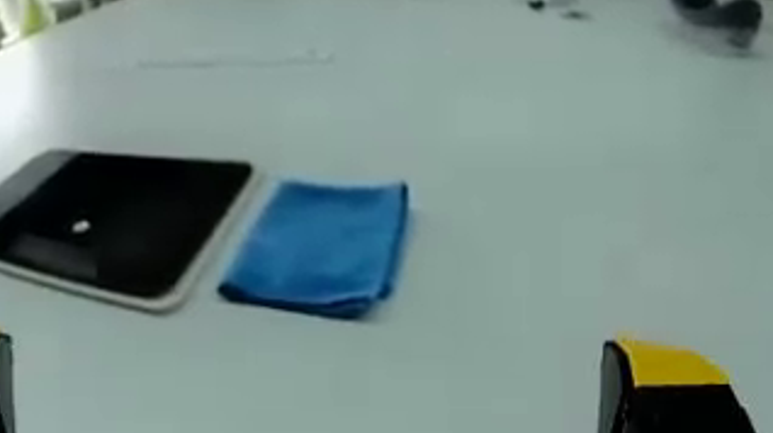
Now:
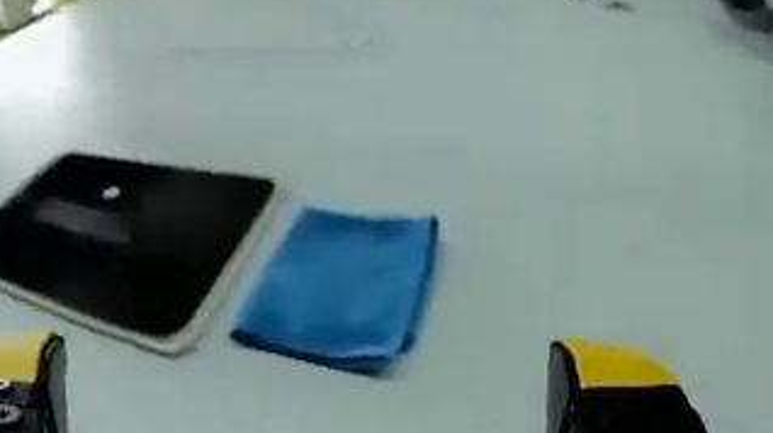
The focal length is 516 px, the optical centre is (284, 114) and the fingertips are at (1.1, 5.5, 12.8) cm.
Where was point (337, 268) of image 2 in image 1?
[316, 230]
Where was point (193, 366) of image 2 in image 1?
[180, 321]
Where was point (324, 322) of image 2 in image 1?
[305, 276]
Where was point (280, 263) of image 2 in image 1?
[263, 228]
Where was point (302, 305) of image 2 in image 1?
[284, 263]
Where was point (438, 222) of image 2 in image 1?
[408, 190]
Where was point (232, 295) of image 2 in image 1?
[216, 259]
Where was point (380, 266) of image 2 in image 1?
[355, 227]
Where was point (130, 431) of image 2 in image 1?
[121, 383]
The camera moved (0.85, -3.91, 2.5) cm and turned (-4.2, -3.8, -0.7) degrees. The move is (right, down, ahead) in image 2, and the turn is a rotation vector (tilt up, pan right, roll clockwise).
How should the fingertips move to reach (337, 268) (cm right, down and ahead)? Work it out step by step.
In image 1: (316, 230)
Lens distortion: small
Corrected for the turn = (316, 230) rotated by (4.2, 3.8, 0.7) degrees = (349, 192)
Disparity in y = 192 - 268 = -76 px
Pixels from centre = 192 - 114 = 78 px
Depth = (focal length × move down - pixels from centre × move ahead) / disparity = (516 × (-3.91) - 78 × 2.5) / (-76) = (-2017.56 - 195) / (-76) = -2212.56 / (-76) = 29.1 cm
Right of the camera ≈ 3.1 cm
Down from the camera ≈ 9.0 cm
From the fingertips = (right, down, depth) - fingertips = (3.1, 9.0, 29.1) - (1.1, 5.5, 12.8) = (2.0, 3.5, 16.3) cm
If I closed now, would that point be between the fingertips? no
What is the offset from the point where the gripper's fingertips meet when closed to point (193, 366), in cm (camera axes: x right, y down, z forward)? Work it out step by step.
In image 1: (180, 321)
Lens distortion: too large to triangulate
Estimated depth ≈ 24.4 cm
Right of the camera ≈ -4.8 cm
Down from the camera ≈ 13.2 cm
From the fingertips = (right, down, depth) - fingertips = (-4.8, 13.2, 24.4) - (1.1, 5.5, 12.8) = (-5.9, 7.7, 11.6) cm
If I closed now, would that point be between the fingertips? no
